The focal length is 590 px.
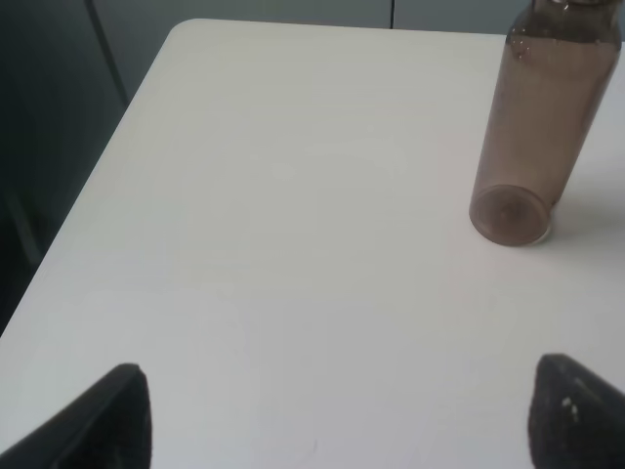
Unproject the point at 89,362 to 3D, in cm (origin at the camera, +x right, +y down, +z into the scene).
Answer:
(-14.8, 8.8, 39.8)

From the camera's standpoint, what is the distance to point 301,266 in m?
0.446

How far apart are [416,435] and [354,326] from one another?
8.3 centimetres

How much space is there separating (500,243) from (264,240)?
0.591 ft

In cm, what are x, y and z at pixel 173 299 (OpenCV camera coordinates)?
(-9.9, 4.9, 42.9)

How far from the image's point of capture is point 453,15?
2.336ft

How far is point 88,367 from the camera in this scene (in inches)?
15.58

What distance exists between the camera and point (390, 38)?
638mm

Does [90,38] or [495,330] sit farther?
[90,38]

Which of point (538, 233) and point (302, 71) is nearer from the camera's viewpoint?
point (538, 233)

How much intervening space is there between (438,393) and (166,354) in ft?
0.593

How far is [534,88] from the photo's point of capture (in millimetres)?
341

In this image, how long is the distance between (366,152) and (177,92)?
0.660 feet

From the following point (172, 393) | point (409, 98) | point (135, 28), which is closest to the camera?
point (172, 393)

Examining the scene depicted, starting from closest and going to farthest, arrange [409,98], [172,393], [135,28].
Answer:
1. [172,393]
2. [409,98]
3. [135,28]

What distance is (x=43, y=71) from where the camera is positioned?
33.81 inches

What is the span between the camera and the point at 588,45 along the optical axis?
318 millimetres

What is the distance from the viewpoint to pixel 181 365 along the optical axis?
1.294ft

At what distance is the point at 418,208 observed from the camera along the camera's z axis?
482 millimetres

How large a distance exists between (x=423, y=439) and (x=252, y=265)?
0.568 ft

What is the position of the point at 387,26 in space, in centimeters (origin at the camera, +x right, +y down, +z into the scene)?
(9.3, -24.9, 72.9)

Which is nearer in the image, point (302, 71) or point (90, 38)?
point (302, 71)

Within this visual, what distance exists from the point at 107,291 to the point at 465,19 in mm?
525
